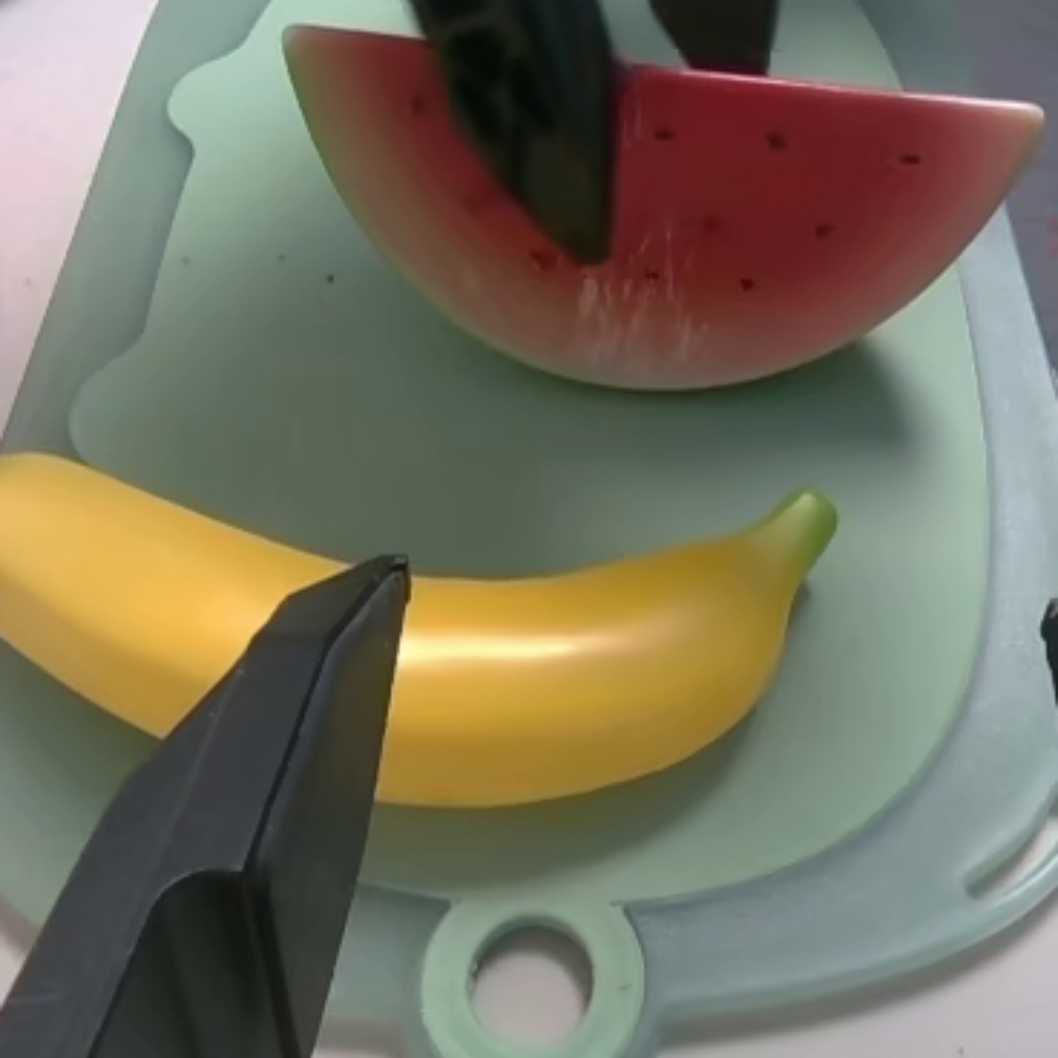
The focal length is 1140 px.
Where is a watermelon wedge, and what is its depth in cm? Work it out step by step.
Position in the image: (789, 211)
Edge pixels: (630, 387), (665, 70)
Size in pixels = √((665 - 630)² + (387 - 70)²) = 319 px
Real size ≈ 6.1 cm
Distance from the camera = focal length · real size / size in pixels = 1140 · 6.1 / 319 = 21.8 cm
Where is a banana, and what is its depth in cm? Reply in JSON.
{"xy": [579, 682], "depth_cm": 17.1}
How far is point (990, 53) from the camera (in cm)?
146.1
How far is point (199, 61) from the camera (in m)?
0.291
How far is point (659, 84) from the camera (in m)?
0.191
